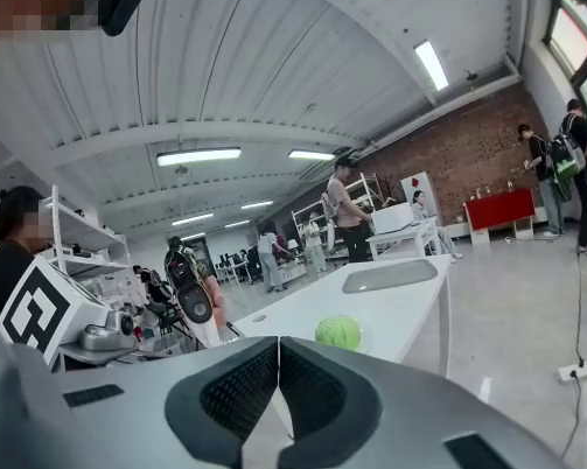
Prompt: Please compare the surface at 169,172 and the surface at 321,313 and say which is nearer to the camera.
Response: The surface at 321,313.

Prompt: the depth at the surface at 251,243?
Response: Roughly 19.0 ft.

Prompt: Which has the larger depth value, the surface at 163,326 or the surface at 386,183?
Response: The surface at 386,183.

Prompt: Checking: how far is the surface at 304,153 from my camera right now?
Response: Roughly 10.6 ft.

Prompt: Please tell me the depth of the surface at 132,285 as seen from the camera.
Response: Roughly 7.1 ft.

